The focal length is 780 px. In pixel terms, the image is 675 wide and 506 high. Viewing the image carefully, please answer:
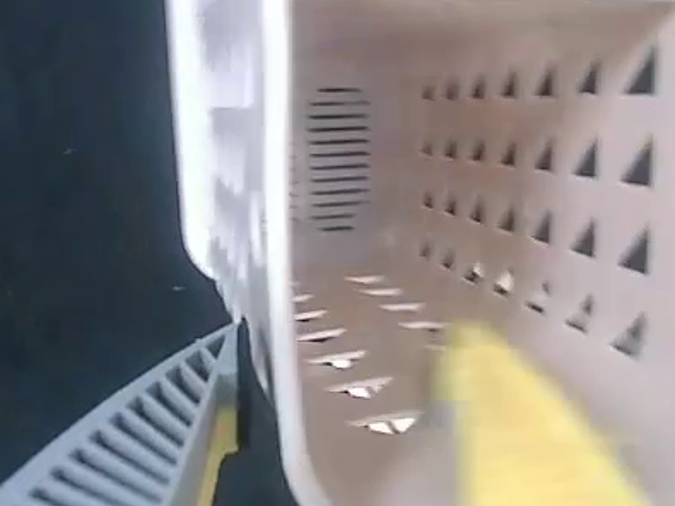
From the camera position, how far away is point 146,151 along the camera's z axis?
0.262m

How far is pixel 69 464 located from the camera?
0.095 meters

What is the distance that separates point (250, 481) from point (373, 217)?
10.2cm

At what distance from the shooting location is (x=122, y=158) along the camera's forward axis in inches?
10.35

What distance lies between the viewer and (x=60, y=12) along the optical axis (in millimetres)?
261

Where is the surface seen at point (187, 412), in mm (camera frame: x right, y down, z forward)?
(-21, 22, 108)

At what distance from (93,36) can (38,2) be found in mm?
22

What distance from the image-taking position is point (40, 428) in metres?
0.269

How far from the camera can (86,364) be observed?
0.878 feet

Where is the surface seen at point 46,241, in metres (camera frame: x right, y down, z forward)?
(-0.100, -0.004, 0.265)

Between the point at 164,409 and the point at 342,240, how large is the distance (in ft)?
0.514

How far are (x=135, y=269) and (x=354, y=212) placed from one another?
0.254 ft

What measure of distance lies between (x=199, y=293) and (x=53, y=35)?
0.101 m

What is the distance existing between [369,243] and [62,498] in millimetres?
178

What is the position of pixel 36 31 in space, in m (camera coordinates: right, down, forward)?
(-0.102, -0.075, 0.262)

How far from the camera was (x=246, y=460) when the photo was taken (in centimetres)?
27.5

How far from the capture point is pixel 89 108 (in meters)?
0.263

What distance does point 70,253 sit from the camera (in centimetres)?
26.5
